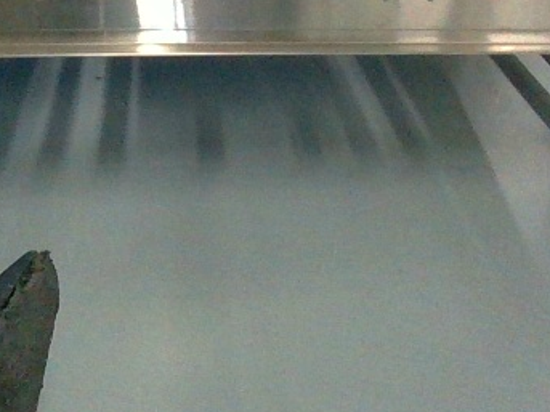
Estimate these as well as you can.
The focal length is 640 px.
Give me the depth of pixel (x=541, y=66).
1.35 m
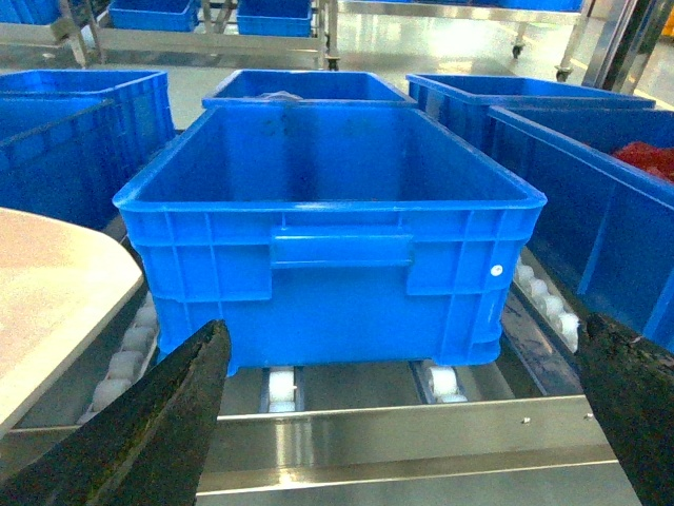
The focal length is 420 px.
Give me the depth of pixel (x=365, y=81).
1.00 m
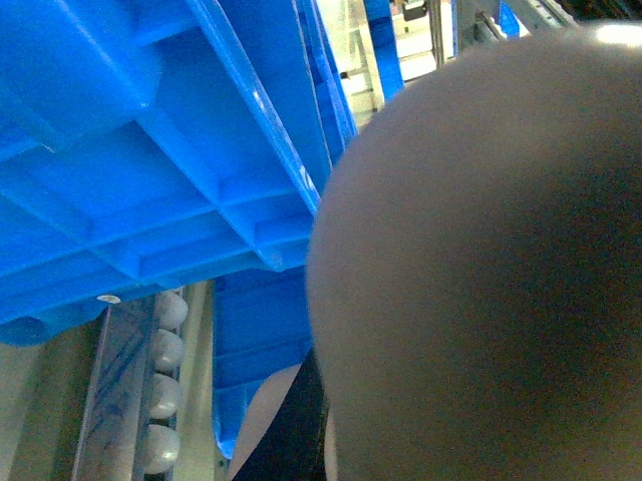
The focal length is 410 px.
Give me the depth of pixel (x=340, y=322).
0.06 m
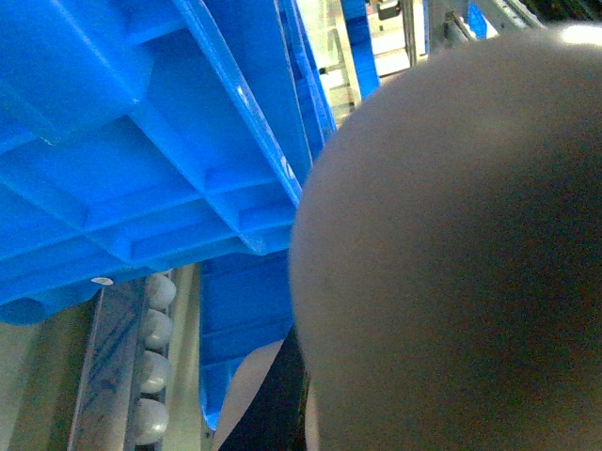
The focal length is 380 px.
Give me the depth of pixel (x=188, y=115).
0.09 m
